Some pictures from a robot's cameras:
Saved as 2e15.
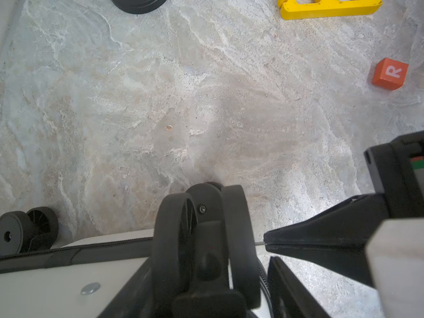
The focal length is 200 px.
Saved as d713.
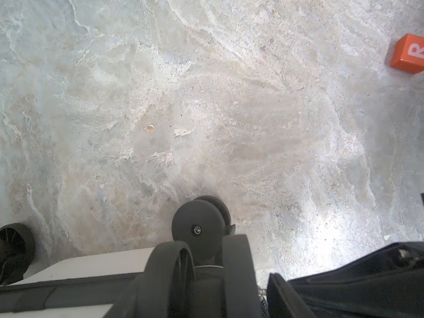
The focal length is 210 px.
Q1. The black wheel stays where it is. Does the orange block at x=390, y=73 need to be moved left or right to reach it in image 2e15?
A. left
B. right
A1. A

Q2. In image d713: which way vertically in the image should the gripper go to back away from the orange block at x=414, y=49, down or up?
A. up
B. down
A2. B

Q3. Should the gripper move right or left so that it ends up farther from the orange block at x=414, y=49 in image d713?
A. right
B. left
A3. B

